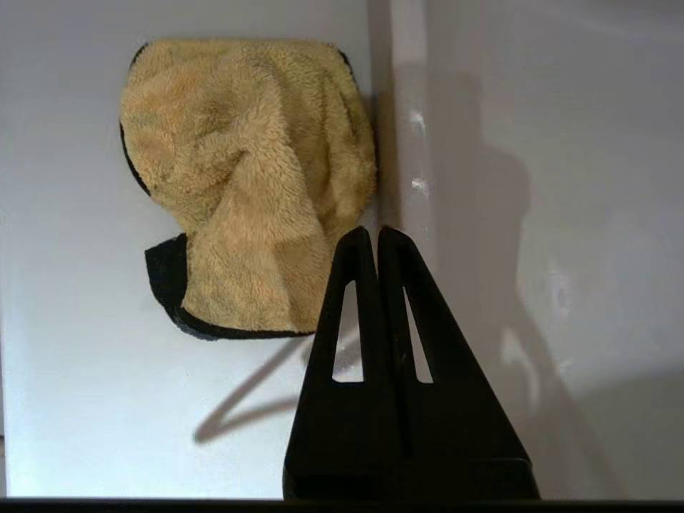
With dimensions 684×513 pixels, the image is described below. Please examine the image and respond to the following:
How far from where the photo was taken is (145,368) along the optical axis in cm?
26.0

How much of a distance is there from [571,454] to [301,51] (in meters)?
0.285

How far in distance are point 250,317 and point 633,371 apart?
245 millimetres

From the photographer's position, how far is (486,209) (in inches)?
11.67

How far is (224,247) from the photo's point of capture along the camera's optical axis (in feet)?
0.709

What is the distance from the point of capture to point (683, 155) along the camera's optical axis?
32.6cm

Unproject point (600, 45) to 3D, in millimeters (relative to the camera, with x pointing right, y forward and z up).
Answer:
(181, 329, 148)

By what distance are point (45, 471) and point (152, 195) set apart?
0.550ft

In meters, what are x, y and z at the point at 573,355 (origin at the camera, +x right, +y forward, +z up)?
(0.149, 0.299, -0.064)

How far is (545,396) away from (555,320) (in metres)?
0.049

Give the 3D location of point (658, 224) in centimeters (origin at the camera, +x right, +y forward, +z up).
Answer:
(21.5, 31.9, 2.1)

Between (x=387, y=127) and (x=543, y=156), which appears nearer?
(x=387, y=127)

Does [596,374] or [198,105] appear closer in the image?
[198,105]

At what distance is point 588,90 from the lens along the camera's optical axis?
327mm

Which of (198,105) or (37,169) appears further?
(37,169)

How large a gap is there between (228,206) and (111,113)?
133mm

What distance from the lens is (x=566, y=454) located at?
0.287 metres

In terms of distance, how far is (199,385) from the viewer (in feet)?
0.851

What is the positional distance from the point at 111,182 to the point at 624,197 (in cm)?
33.2

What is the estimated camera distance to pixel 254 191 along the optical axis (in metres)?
0.182

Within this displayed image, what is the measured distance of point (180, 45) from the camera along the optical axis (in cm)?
25.0
